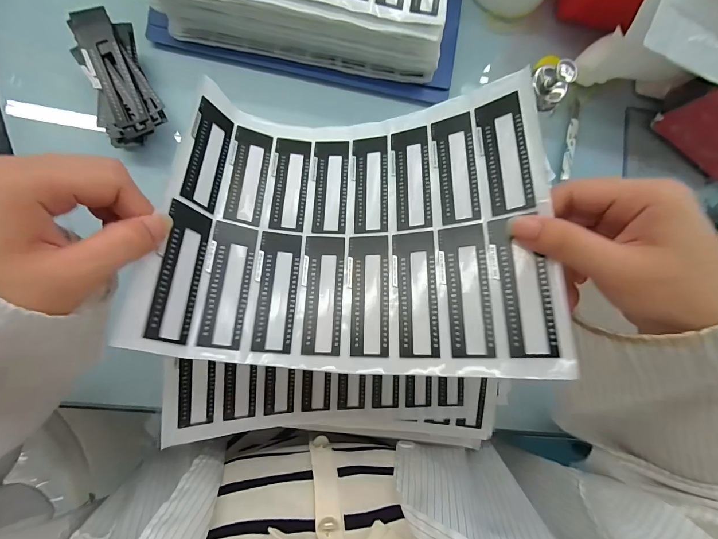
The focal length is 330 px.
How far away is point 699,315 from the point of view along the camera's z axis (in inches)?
6.47

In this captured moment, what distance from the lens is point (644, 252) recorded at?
168 mm

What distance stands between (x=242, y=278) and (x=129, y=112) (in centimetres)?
19.8

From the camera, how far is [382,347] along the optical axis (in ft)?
0.701

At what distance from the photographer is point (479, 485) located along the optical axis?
0.286 m

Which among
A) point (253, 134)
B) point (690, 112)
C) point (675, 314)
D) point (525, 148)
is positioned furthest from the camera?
point (690, 112)

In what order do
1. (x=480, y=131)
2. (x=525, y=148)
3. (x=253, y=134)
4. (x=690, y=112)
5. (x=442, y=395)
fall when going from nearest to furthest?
(x=525, y=148) → (x=480, y=131) → (x=253, y=134) → (x=442, y=395) → (x=690, y=112)

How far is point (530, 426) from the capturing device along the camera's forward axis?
338 mm

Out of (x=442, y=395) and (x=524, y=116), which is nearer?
(x=524, y=116)

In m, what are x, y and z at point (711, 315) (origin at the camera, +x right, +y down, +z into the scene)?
(0.171, 0.022, 0.163)

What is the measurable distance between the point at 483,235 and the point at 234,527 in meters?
0.260

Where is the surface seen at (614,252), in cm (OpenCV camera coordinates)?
(13.2, -0.8, 17.3)

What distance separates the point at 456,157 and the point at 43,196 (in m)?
0.241

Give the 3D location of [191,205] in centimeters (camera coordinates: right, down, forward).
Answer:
(-11.1, -4.2, 21.3)

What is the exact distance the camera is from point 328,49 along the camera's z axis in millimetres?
336

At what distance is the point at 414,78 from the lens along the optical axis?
0.361 metres

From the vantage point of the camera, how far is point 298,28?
1.033ft

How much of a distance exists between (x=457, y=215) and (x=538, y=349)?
0.324ft

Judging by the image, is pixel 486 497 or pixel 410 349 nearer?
pixel 410 349

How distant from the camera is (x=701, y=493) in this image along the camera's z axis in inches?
9.57

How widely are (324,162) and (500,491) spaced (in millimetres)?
316

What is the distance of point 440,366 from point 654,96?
488 mm
